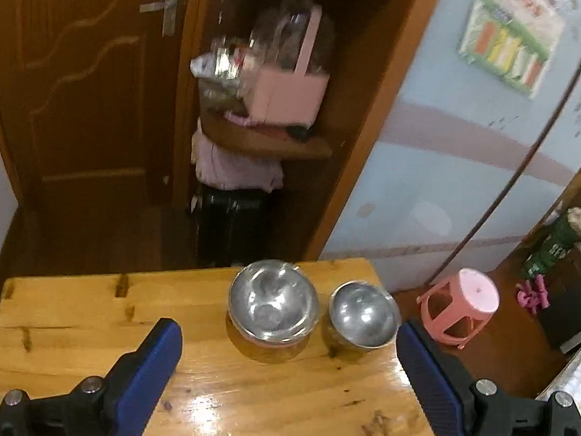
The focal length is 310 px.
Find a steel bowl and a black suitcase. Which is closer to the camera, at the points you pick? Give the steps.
Steel bowl: at (272, 302), depth ≈ 42.0 cm
Black suitcase: at (231, 219), depth ≈ 101.6 cm
Depths: 42.0 < 101.6
Closer: steel bowl
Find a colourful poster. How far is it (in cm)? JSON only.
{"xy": [515, 57], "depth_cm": 50.8}
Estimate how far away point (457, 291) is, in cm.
112.9
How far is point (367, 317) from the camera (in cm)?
44.1
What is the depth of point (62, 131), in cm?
95.4
